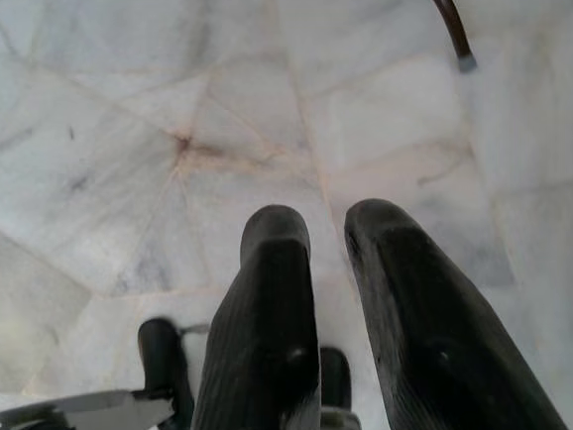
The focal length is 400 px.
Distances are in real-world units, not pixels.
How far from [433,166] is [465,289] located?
0.65 metres

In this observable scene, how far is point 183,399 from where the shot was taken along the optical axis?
0.64 meters

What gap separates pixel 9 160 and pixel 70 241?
21.6 cm

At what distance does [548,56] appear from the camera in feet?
2.25

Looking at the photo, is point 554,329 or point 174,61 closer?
point 554,329

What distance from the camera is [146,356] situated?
25.39 inches

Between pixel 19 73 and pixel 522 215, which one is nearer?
pixel 522 215

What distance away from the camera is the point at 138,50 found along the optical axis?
77.1cm

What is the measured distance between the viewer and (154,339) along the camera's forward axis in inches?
25.81

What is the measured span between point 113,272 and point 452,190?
0.60m

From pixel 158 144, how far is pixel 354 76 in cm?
37.5

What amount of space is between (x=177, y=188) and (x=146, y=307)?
0.21m

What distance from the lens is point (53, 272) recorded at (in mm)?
722

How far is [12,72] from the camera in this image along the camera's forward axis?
2.647ft

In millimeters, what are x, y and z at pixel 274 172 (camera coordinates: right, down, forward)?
(-21, -74, 696)

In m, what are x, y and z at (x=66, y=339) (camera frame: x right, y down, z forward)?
(-0.385, 0.218, 0.701)

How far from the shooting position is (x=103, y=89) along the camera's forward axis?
0.77 m

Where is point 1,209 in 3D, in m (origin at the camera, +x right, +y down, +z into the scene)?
(-0.540, -0.011, 0.756)

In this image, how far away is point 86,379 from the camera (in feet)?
2.25

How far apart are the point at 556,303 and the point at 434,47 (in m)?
0.47

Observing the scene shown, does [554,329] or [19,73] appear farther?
[19,73]
